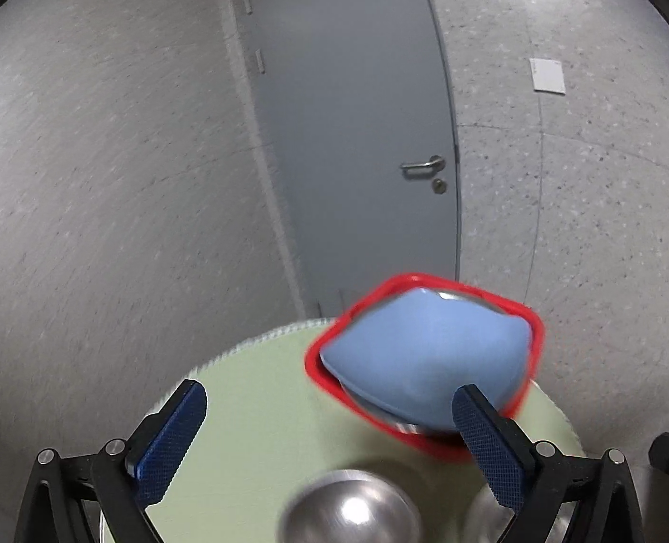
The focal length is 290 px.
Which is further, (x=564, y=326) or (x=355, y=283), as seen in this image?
(x=355, y=283)

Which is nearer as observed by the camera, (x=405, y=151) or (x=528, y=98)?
(x=528, y=98)

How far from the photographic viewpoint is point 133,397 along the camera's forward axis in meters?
1.01

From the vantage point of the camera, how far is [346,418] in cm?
27.2

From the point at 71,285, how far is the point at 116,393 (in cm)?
50.6

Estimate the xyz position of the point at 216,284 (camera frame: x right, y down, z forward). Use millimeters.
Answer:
(-530, 50, 1267)

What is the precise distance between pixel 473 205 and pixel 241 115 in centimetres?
103.4

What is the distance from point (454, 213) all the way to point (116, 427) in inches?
63.49

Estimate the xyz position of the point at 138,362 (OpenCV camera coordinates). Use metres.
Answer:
(-0.832, 0.369, 1.024)

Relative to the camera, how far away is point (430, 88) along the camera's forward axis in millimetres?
692

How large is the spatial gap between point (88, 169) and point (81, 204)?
0.421ft

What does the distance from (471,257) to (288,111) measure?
893 mm

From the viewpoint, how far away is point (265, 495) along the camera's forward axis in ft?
0.69

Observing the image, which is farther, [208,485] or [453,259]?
[453,259]

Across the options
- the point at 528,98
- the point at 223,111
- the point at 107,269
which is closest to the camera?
the point at 528,98

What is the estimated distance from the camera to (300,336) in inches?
15.45

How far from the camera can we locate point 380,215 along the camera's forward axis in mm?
1054

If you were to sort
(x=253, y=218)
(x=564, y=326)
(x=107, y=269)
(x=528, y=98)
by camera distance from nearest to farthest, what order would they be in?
(x=528, y=98), (x=564, y=326), (x=107, y=269), (x=253, y=218)

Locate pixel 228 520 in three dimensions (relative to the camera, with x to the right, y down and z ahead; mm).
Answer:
(-96, 223, 185)

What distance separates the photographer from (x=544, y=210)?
2.069 ft

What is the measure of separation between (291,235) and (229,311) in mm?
476

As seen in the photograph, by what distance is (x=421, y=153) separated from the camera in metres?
0.82

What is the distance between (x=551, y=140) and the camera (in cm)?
53.2
